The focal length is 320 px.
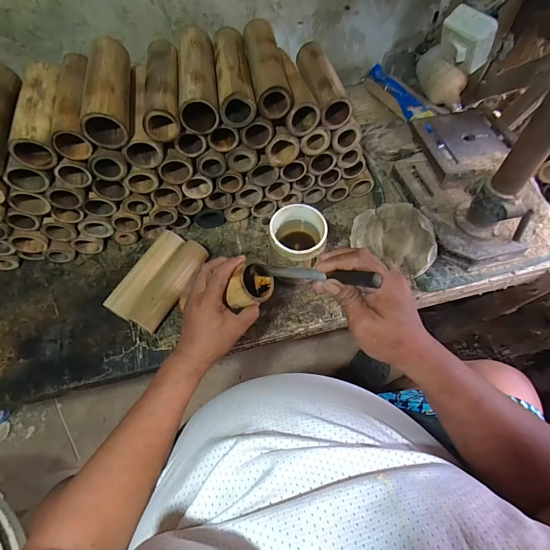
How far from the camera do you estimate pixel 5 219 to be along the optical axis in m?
0.530

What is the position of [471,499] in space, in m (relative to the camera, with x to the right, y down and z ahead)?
(0.150, 0.171, 0.242)

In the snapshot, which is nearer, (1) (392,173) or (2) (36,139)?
(2) (36,139)

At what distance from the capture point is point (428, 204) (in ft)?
2.053

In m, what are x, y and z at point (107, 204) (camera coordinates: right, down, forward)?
(-0.301, -0.126, 0.573)

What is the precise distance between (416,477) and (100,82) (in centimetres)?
57.1

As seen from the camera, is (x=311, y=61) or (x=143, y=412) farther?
(x=311, y=61)

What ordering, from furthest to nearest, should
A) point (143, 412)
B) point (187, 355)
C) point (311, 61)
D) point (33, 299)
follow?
point (33, 299)
point (311, 61)
point (187, 355)
point (143, 412)

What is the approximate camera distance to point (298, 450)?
0.289 meters

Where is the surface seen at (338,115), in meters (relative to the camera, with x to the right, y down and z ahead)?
(0.105, -0.263, 0.523)

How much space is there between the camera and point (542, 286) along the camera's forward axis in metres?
0.619

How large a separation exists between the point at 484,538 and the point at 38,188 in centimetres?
65.1

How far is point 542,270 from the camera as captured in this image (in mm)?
586

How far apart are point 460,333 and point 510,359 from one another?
7.46 inches

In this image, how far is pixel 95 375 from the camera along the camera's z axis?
1.797 ft

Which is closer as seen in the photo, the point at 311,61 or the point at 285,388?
the point at 285,388

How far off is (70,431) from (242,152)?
1048mm

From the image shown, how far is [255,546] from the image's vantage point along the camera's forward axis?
24.0 centimetres

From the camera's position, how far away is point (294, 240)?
2.005 ft

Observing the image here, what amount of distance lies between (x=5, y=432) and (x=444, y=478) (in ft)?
4.212

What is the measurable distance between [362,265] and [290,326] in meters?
0.296

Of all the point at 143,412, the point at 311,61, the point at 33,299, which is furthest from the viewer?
the point at 33,299

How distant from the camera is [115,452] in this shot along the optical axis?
13.25 inches
